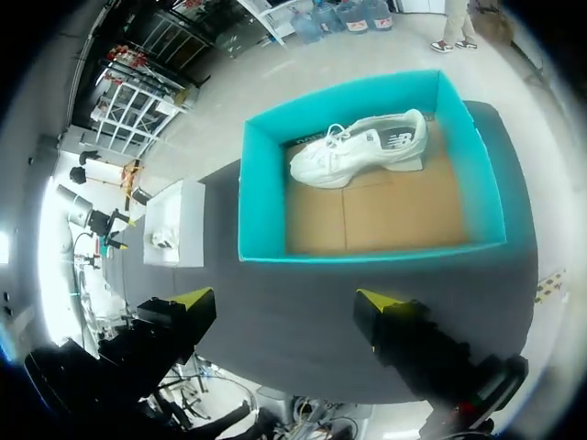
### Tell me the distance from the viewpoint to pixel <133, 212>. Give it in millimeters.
~3208 millimeters

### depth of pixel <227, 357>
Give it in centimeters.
~50.8 centimeters

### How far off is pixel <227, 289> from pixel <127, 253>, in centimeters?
~137.4 centimeters

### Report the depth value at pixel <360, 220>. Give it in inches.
~14.5 inches

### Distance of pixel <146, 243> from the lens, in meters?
~0.720 meters

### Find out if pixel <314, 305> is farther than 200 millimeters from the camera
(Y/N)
Y

